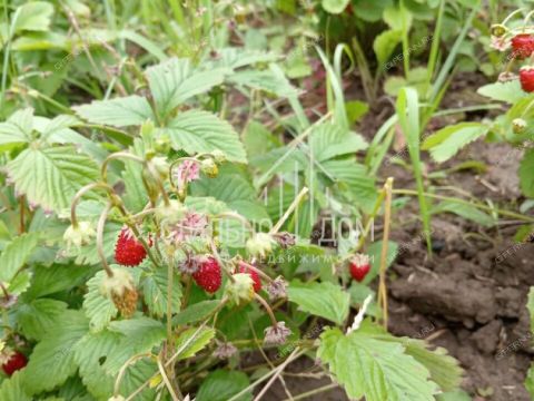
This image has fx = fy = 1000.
Need to know how long the thin plant stalk at (385, 248) is before moving on. I need it in millimetres.
Answer:
Around 65 millimeters, longest side.
Let's figure out how wide the ripe red strawberry at (129, 250) is. I need it in millimetres.
Answer:
Looks like 13 millimeters.
How much distance lies between the ripe red strawberry at (129, 250) and the green grass blade at (414, 142), point to point, in millimetres?
Answer:
Around 184 millimeters, point to point.
In the real world, how wide is the green serrated leaf at (51, 175), in millimetres?
Answer:
My estimate is 34 millimeters.
Which is closer: the thin plant stalk at (385, 248), the ripe red strawberry at (129, 250)?
Answer:
the ripe red strawberry
